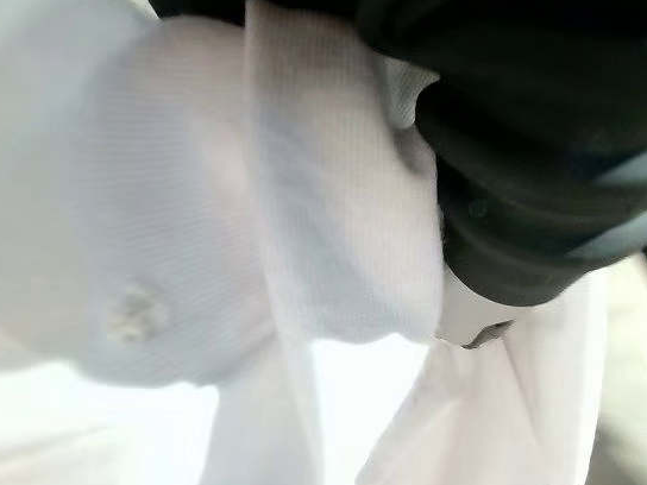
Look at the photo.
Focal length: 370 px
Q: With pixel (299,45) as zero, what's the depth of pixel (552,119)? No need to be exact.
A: roughly -0.02 m
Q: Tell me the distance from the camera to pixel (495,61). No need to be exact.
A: roughly 0.05 m
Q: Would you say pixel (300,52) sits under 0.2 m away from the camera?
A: yes
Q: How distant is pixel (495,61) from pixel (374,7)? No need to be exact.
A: roughly 0.02 m
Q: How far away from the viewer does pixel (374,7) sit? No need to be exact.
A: roughly 0.06 m
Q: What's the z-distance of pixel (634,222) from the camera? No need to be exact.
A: roughly 0.07 m
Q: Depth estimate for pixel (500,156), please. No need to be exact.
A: roughly 0.06 m
